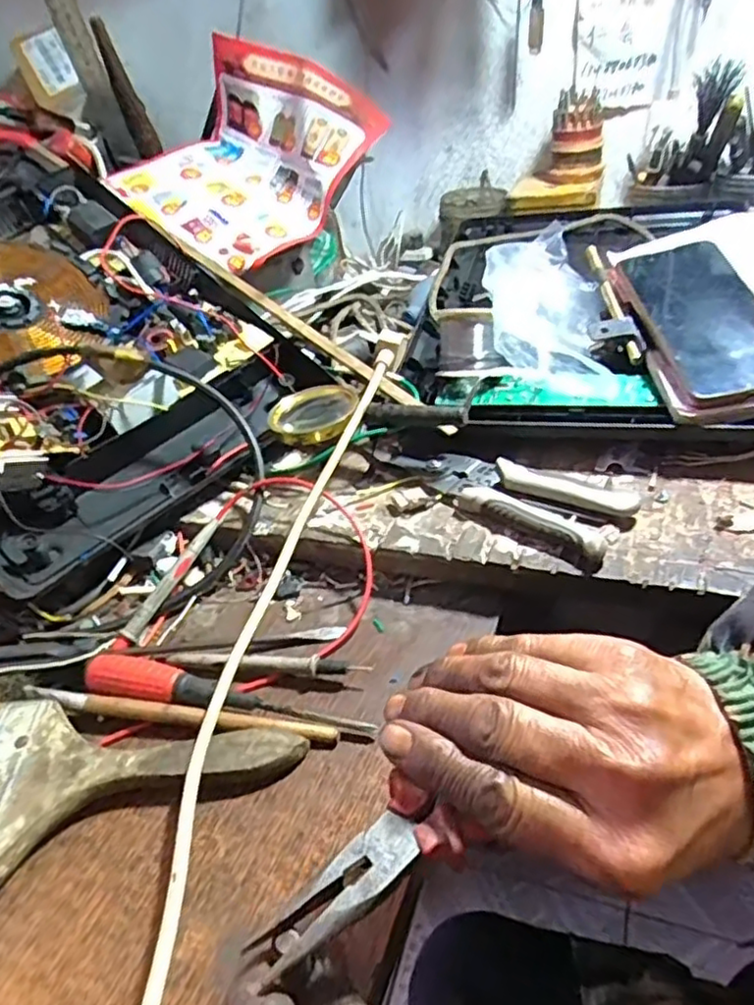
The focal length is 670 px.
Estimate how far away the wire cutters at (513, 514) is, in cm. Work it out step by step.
Edges: (392, 456), (605, 556)
Actual size ≈ 15.8 cm
Size in the image = √((605 − 392)² + (556 − 456)²) = 235 px
Depth = focal length × actual size / size in the image = 670 × 15.8 / 235 = 45.0 cm
